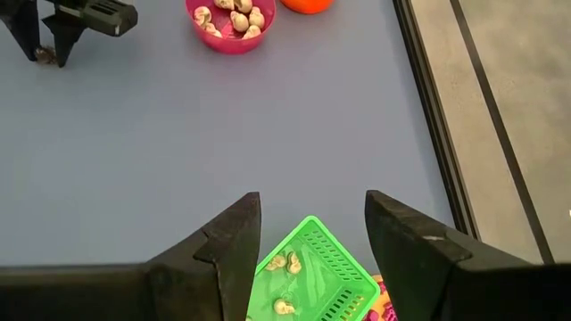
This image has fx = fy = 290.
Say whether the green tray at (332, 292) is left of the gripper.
no
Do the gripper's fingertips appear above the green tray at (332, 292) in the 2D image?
yes
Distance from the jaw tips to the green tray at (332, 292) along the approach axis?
17.3 centimeters
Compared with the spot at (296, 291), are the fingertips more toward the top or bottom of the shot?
top
